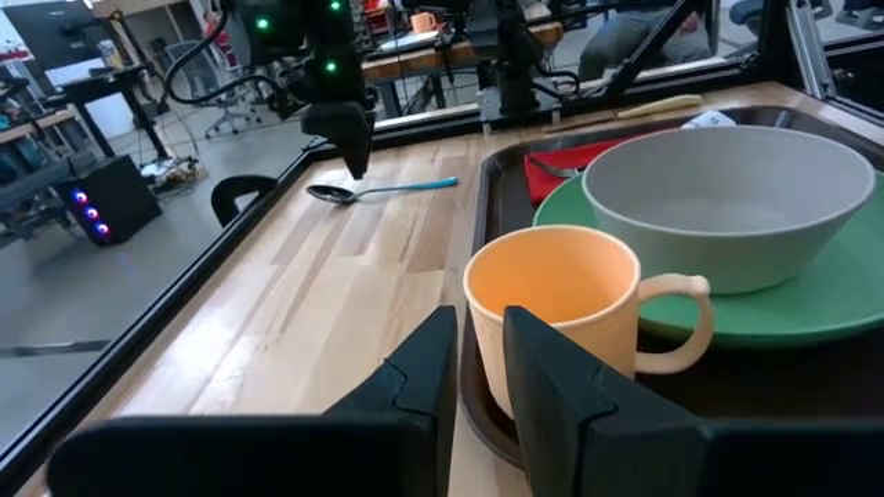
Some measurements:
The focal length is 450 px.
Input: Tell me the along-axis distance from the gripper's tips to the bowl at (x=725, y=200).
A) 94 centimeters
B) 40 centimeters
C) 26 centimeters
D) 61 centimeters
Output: C
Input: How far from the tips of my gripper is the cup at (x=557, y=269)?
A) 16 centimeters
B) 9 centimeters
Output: A
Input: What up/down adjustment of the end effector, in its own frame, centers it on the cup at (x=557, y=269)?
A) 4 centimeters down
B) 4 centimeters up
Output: A
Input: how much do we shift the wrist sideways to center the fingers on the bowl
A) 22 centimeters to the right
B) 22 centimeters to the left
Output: A
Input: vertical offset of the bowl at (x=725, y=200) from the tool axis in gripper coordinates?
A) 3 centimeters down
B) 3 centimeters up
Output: A
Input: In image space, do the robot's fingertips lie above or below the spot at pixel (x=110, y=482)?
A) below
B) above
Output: B
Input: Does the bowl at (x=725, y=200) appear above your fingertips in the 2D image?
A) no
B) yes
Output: B
